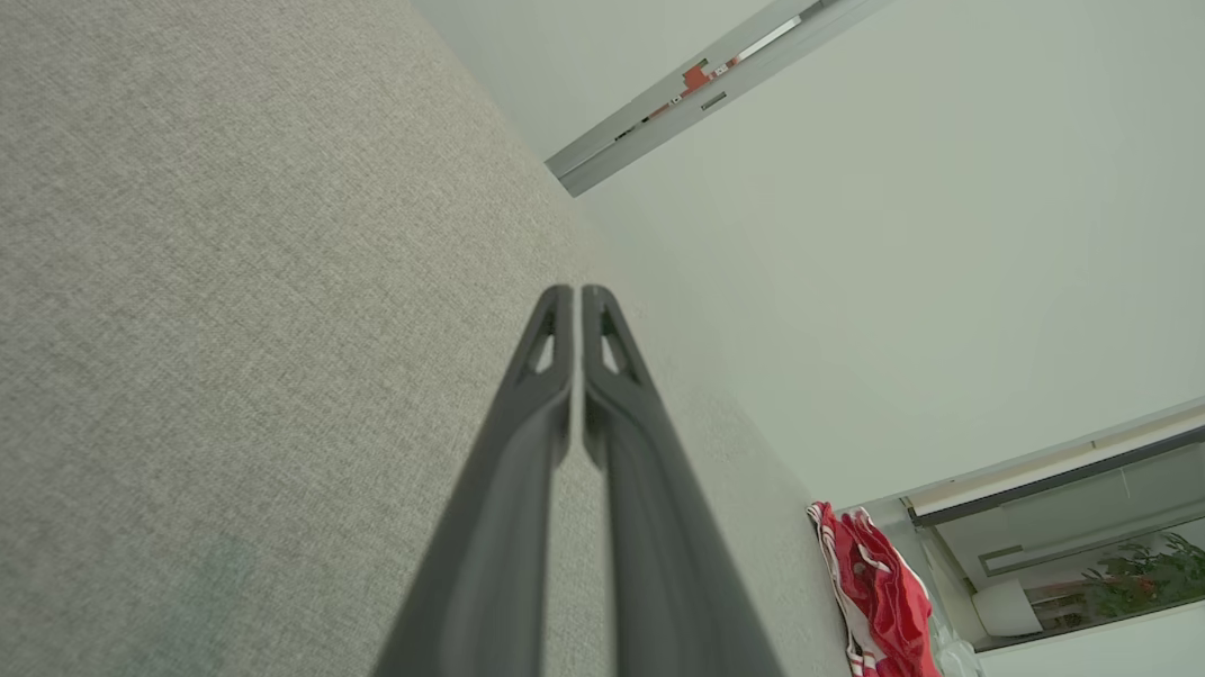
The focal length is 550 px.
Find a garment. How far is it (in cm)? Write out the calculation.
Pixel: (881, 596)
Endpoints: (840, 609), (924, 587)
Span in the image = √((924 - 840)² + (609 - 587)²) = 87 px
Physical span ≈ 7.8 cm
Depth = focal length × physical span / span in the image = 550 × 7.8 / 87 = 49.3 cm
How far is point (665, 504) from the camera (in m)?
0.063
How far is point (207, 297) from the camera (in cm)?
17.7
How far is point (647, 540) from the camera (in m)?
0.061
